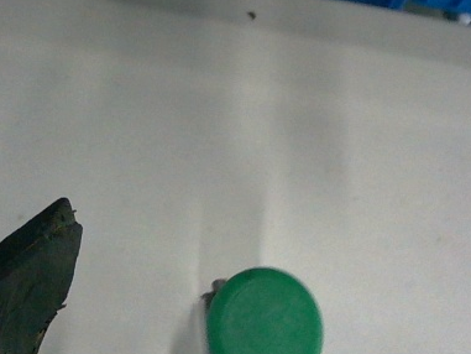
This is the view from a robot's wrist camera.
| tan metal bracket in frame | 0. |
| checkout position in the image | Not in the image. |
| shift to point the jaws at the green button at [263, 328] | Left 0.1 in, then down 2.6 in. |
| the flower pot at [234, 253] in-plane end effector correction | Flower pot not visible. |
